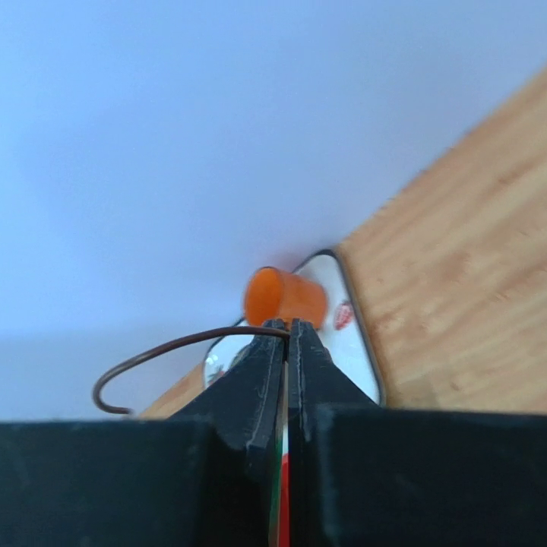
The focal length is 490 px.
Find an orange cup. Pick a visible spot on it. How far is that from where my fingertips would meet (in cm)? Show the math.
Where the fingertips would meet: pixel (283, 328), depth ≈ 14.9 cm
Orange cup: pixel (282, 295), depth ≈ 62.8 cm
Forward = object depth - fingertip depth = 62.8 - 14.9 = 47.9 cm
Right of the fingertips ≈ -0.2 cm
Down from the fingertips ≈ 1.3 cm
Total distance = √(forward² + right² + down²) = √(47.9² + (-0.2)² + 1.3²) = 47.9 cm
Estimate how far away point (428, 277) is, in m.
0.571
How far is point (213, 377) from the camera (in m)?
0.852
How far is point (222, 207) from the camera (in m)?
0.607
